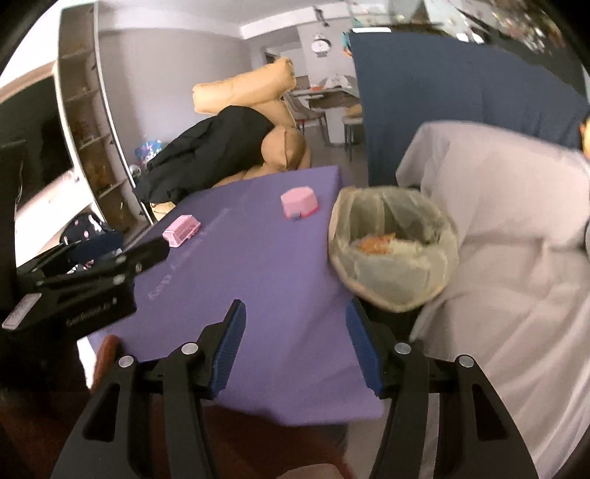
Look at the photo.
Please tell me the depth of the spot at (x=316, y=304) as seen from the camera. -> 24.8 centimeters.
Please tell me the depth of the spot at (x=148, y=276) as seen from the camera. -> 37.2 centimeters.
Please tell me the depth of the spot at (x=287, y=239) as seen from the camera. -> 35.9 centimeters.
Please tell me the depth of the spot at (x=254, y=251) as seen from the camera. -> 35.2 centimeters.
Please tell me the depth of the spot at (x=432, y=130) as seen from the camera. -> 38.4 centimeters.
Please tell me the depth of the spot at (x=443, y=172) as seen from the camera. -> 32.6 centimeters.
